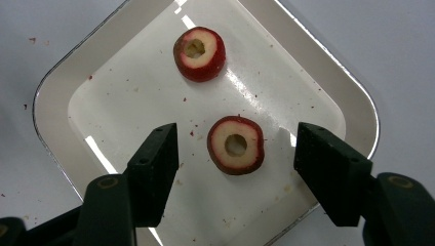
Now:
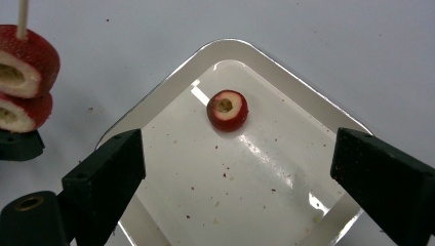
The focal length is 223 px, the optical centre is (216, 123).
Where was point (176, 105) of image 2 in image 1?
[139, 42]
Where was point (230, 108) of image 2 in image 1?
[203, 52]
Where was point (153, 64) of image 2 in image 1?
out of view
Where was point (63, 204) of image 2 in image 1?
on the gripper
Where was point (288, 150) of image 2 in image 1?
[269, 109]
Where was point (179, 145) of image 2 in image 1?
[140, 93]
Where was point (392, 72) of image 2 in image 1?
[417, 17]
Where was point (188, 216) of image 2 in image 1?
hidden
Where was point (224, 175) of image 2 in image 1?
[191, 134]
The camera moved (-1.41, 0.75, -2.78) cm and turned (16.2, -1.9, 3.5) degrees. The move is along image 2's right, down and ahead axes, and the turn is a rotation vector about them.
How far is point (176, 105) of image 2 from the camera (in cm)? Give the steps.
Match in image 1: (139, 42)
Lens distortion: small
With the camera's turn undone = (139, 42) rotated by (-16.2, 1.9, -3.5) degrees = (149, 113)
Shift in x = 149 − 176 = -27 px
Pixels from centre = 149 − 216 = -67 px
Depth = (focal length × move right − pixels from centre × move ahead) / shift = (223 × (-1.41) − (-67) × (-2.78)) / (-27) = (-314.43 − 186.26) / (-27) = -500.69 / (-27) = 18.5 cm
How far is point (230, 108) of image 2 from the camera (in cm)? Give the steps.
Match in image 1: (203, 52)
Lens distortion: small
With the camera's turn undone = (203, 52) rotated by (-16.2, 1.9, -3.5) degrees = (209, 118)
Shift in x = 209 − 230 = -21 px
Pixels from centre = 209 − 216 = -7 px
Depth = (focal length × move right − pixels from centre × move ahead) / shift = (223 × (-1.41) − (-7) × (-2.78)) / (-21) = (-314.43 − 19.46) / (-21) = -333.89 / (-21) = 15.9 cm
